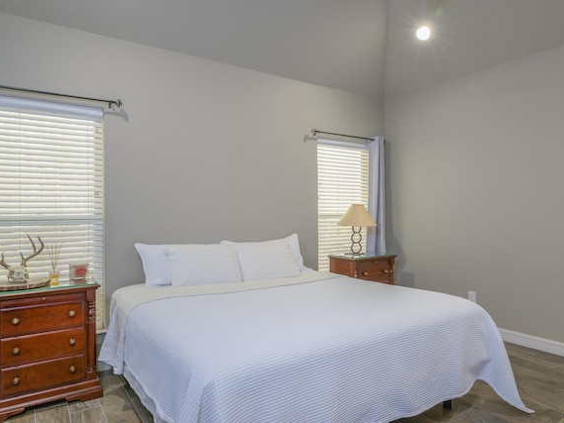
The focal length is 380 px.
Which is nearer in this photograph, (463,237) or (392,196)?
(463,237)

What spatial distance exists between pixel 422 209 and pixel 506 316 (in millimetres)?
1409

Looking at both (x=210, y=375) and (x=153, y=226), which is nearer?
(x=210, y=375)

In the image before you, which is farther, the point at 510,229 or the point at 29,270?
the point at 510,229

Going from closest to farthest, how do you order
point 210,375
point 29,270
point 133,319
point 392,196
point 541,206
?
point 210,375 → point 133,319 → point 29,270 → point 541,206 → point 392,196

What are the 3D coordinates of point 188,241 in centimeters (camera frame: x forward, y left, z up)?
(339, 83, -27)

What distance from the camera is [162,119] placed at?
3.27 meters

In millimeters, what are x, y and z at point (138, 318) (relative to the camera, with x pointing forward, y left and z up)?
(2182, 824, -615)

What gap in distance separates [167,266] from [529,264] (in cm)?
322

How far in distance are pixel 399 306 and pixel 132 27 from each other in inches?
114

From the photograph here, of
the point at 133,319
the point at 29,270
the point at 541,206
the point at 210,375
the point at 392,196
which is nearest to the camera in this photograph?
the point at 210,375

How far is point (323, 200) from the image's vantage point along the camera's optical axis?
4345mm

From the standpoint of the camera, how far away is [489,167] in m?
3.74

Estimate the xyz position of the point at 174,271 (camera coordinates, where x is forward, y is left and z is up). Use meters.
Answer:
(2.89, 0.82, -0.46)

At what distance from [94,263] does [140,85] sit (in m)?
1.50

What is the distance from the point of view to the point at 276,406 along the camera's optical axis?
55.8 inches

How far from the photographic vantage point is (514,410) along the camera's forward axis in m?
2.28

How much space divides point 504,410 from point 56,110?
12.1 ft

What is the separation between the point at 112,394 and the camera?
101 inches

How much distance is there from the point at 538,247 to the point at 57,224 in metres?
4.05

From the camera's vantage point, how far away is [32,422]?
2.25 metres

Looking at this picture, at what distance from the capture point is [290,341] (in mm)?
1615

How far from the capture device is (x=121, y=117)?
309 cm
